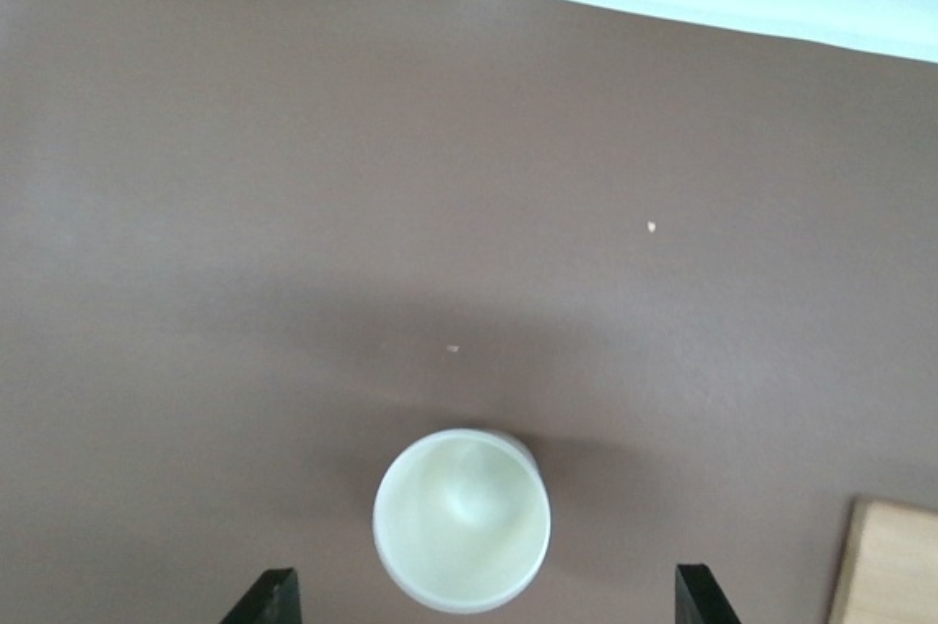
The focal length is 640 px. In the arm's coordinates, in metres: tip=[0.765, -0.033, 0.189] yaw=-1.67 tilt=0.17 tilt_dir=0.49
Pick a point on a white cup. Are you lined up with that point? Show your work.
White cup: pixel (462, 514)
Going straight down, the gripper lands at: (531, 479)
Error right in the picture ≈ -0.041 m
Error up in the picture ≈ -0.029 m
Picture right, in the arm's axes = (cos(yaw), sin(yaw)) = (cos(-1.67), sin(-1.67)) = (-0.099, -0.995)
Picture up, in the arm's axes = (-sin(yaw), cos(yaw)) = (0.995, -0.099)
Move = error right × picture right + error up × picture up = -0.041 × (-0.099, -0.995) + (-0.029) × (0.995, -0.099) = (-0.025, 0.044) m
Goal = tip + move = (0.765, -0.033) + (-0.025, 0.044) = (0.740, 0.011) m
Distance to move = √((-0.025)² + 0.044²) = 0.051 m
Lined up (within 0.02 m)? 0.051 ≥ 0.02, so no
